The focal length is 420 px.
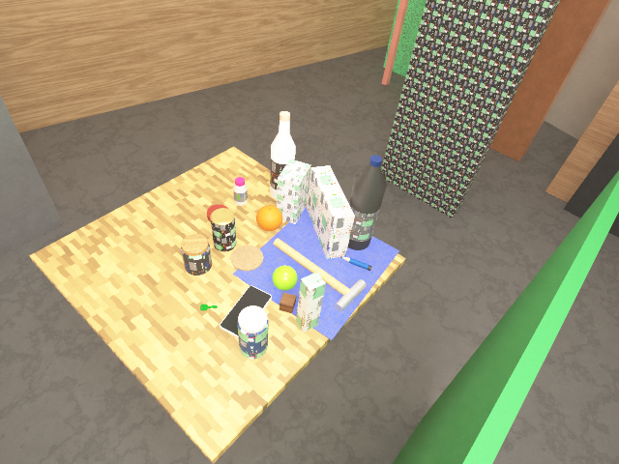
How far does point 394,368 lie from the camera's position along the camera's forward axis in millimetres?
1855

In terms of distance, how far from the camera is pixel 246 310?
94.2 cm

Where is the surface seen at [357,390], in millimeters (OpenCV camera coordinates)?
(202, 667, 1775)

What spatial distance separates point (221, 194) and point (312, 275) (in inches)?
22.36

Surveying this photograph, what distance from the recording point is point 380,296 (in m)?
2.113

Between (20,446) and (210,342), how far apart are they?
1.072m

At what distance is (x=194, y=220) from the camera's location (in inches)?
51.20

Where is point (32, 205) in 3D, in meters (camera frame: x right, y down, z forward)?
(-1.356, -0.130, 2.060)

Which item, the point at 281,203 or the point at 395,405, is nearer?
the point at 281,203

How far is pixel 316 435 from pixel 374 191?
3.460 feet

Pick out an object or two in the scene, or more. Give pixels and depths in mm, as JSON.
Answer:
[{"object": "bottle", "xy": [367, 203], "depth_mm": 1131}, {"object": "coaster", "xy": [247, 258], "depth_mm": 1210}, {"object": "jar", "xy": [196, 254], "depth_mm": 1096}, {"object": "box", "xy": [329, 212], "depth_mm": 1145}]

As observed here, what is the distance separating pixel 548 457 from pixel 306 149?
84.40 inches

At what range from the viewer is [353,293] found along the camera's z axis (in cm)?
113.3

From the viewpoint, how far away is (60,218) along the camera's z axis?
7.284 feet

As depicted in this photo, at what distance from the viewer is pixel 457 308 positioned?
210.2 cm

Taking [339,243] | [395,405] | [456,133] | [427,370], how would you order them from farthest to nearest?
[456,133], [427,370], [395,405], [339,243]

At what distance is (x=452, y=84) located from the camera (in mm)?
2106

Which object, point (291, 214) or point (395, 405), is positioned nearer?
point (291, 214)
